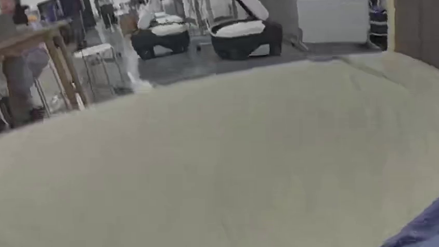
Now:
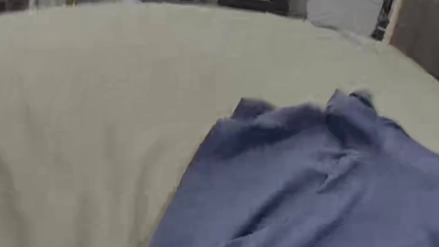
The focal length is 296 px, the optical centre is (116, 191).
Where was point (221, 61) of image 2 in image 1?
[234, 173]
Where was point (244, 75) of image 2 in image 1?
[262, 190]
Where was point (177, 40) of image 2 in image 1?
[182, 149]
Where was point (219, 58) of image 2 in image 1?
[231, 167]
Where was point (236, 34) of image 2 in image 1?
[243, 117]
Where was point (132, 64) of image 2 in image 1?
[139, 206]
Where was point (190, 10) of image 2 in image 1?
[189, 91]
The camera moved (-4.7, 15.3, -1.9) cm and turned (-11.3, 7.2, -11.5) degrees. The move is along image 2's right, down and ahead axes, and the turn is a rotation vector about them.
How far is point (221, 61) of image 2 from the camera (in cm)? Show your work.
Match in image 1: (234, 173)
Lens distortion: too large to triangulate
Depth by eye ~ 49.8 cm
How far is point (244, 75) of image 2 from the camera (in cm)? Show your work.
Match in image 1: (262, 190)
Lens distortion: too large to triangulate
Depth by eye ~ 45.6 cm
